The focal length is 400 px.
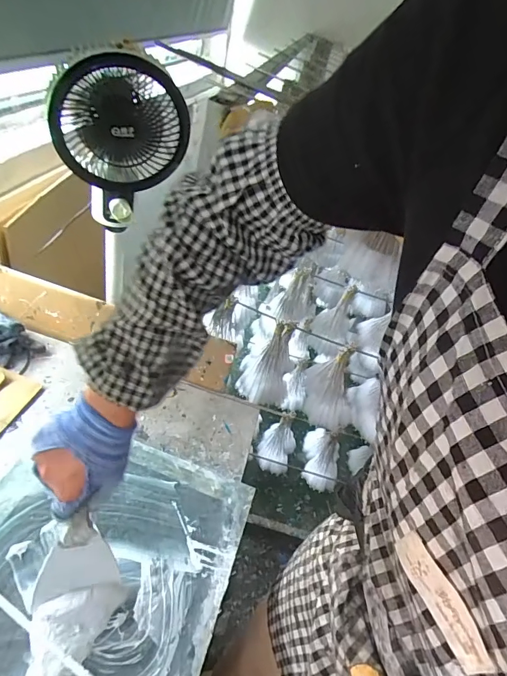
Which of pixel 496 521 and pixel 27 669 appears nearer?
pixel 496 521

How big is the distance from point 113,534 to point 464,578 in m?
0.465

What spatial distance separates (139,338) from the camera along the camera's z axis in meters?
0.380

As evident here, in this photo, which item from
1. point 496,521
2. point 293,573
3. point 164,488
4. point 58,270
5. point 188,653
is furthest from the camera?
point 58,270

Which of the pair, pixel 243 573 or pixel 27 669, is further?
pixel 243 573

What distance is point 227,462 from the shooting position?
658 millimetres

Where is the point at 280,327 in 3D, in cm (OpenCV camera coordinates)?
(6.1, -2.4, 89.8)

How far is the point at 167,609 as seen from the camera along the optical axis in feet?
1.601

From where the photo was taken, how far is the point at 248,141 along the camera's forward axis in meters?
0.313

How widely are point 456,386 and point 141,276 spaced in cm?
28.5

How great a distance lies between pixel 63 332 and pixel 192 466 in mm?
345

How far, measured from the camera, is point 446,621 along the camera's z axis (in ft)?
0.697

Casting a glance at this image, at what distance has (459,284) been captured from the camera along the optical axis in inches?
7.73

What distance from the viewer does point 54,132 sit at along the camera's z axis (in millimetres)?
618

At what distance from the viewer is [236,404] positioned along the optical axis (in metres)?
0.747

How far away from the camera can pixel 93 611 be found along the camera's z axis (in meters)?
0.458

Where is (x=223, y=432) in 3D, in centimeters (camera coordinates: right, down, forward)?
(-5.2, 16.4, 69.9)

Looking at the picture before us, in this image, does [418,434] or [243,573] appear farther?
[243,573]

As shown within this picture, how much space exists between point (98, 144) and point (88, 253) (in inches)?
10.33

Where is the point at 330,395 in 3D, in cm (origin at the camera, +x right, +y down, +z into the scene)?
(18.3, 13.6, 96.6)

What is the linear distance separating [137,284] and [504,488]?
31.7 centimetres

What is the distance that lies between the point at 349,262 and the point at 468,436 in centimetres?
50.4

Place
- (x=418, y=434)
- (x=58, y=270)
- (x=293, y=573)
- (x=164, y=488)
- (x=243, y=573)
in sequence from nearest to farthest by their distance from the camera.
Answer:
(x=418, y=434)
(x=293, y=573)
(x=164, y=488)
(x=58, y=270)
(x=243, y=573)
